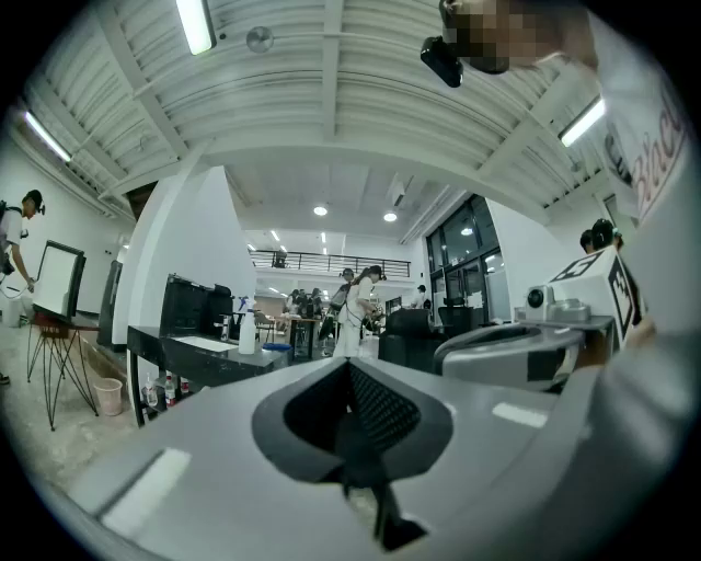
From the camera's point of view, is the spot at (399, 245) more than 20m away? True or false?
False.
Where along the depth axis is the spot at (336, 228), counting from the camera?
I'd estimate 6.68m.
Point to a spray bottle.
(249, 331)
